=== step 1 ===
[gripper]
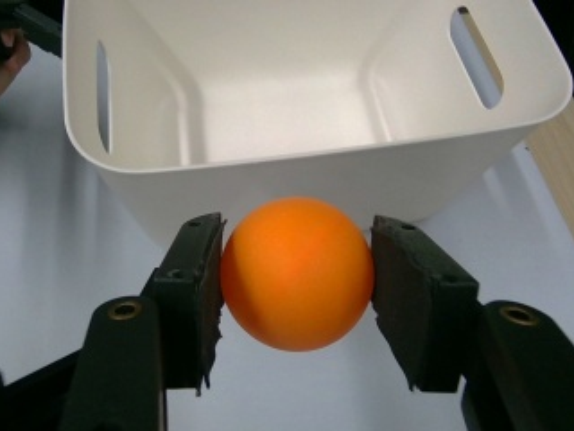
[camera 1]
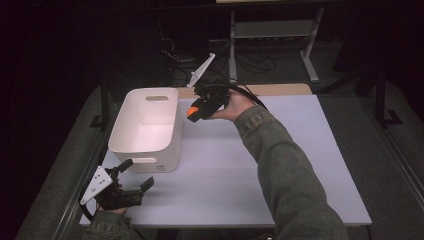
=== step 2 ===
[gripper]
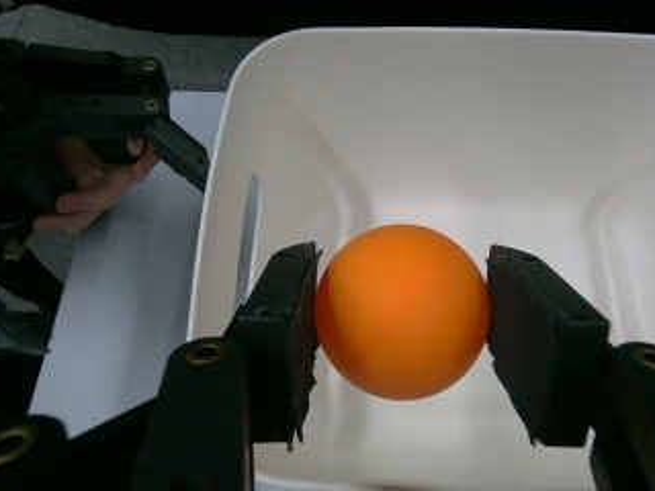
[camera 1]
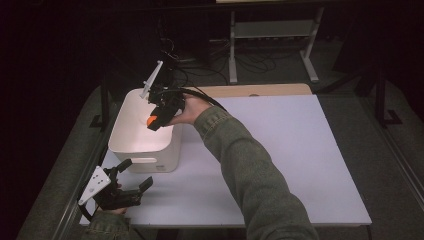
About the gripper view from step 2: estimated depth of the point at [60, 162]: 0.26 meters
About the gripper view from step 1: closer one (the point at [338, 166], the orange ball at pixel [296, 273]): the orange ball at pixel [296, 273]
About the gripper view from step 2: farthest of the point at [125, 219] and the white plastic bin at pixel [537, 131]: the point at [125, 219]
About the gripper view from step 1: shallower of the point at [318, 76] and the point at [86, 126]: the point at [86, 126]
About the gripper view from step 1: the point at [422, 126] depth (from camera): 0.34 meters
